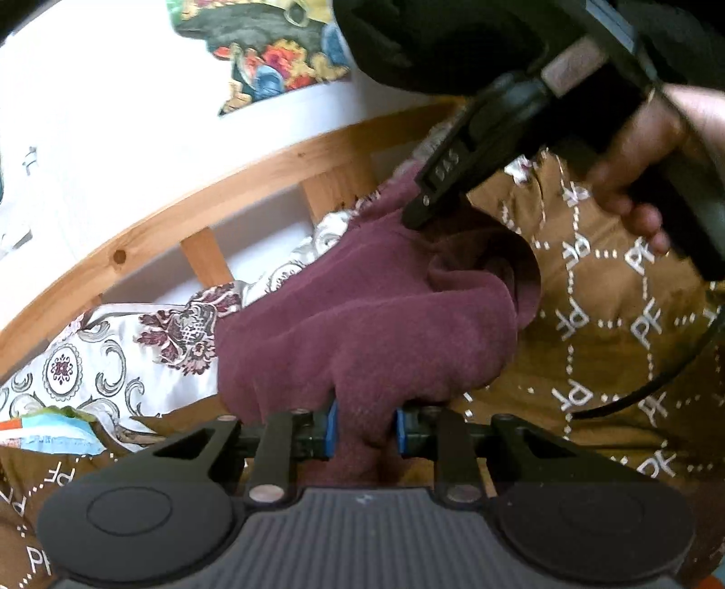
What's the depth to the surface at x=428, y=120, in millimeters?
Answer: Approximately 505 mm
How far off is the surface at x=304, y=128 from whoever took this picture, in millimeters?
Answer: Approximately 480 mm
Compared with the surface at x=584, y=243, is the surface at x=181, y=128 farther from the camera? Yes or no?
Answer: Yes
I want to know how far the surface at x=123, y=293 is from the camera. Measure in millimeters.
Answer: Approximately 396 mm
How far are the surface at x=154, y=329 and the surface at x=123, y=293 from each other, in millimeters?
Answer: Approximately 99 mm
